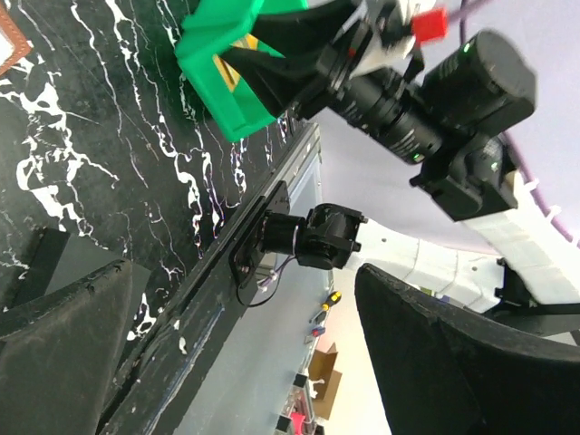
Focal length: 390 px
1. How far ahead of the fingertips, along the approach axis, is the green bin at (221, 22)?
approximately 0.290 m
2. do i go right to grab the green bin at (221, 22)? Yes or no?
no
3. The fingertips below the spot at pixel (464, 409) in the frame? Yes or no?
no
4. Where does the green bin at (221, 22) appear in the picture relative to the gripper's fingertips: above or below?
above
